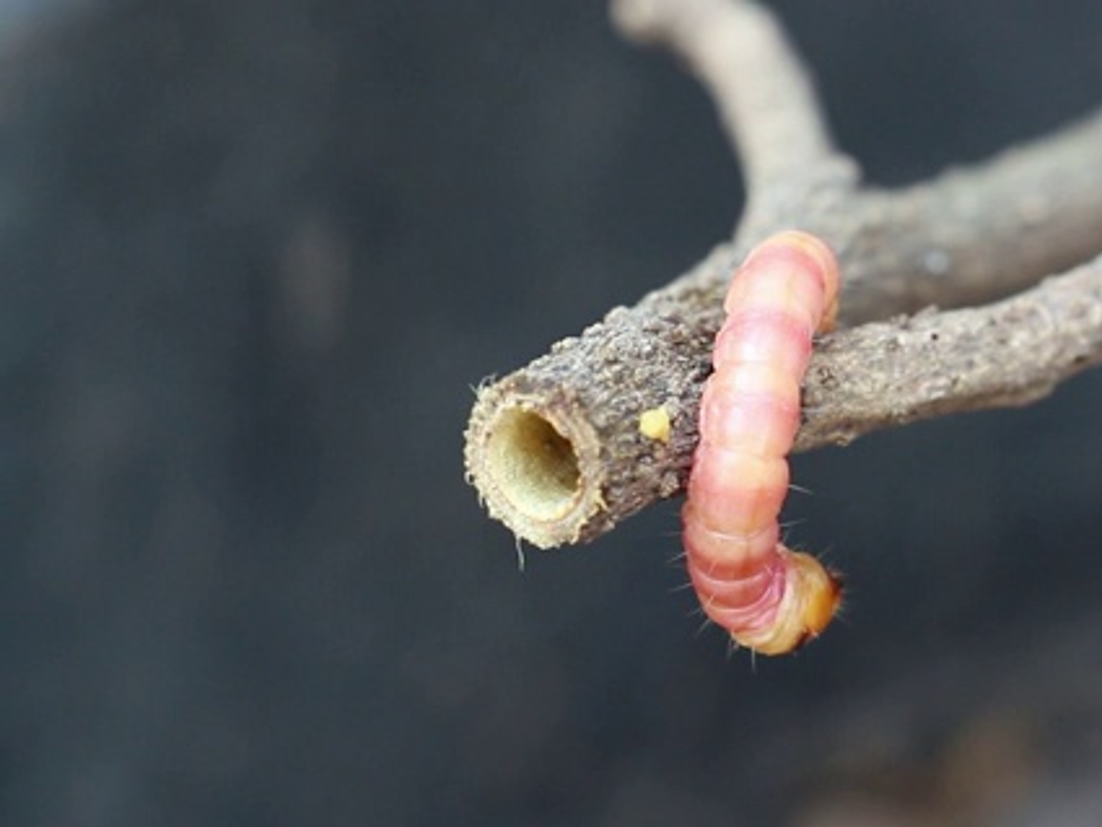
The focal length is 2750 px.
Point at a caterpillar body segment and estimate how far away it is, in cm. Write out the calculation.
Location: (761, 449)
Endpoints: (750, 646), (776, 237)
Span in the image = sqrt((776 - 750)**2 + (646 - 237)**2) = 410 px
Actual span ~ 2.3 cm
Distance = focal length * actual span / span in the image = 2750 * 2.3 / 410 = 15.4 cm
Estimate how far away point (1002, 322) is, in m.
0.17
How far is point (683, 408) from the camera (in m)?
0.15
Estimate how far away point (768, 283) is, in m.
0.15
